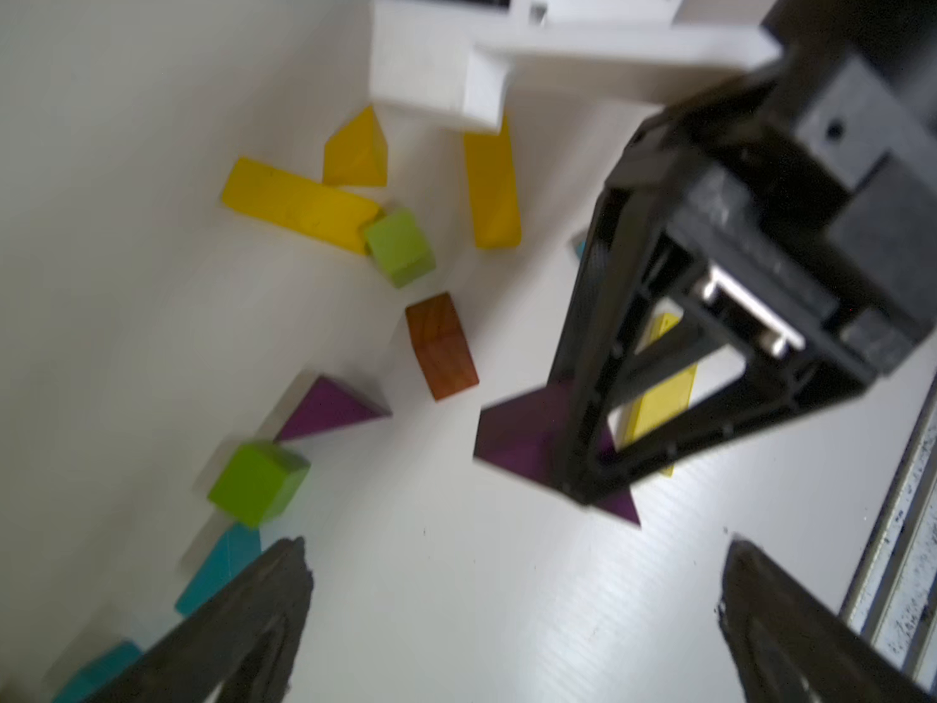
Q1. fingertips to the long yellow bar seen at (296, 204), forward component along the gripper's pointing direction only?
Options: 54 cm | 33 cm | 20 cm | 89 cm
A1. 20 cm

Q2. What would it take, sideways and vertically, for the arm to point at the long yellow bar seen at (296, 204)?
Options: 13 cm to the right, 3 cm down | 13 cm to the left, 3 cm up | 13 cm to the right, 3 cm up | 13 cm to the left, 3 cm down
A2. 13 cm to the left, 3 cm up

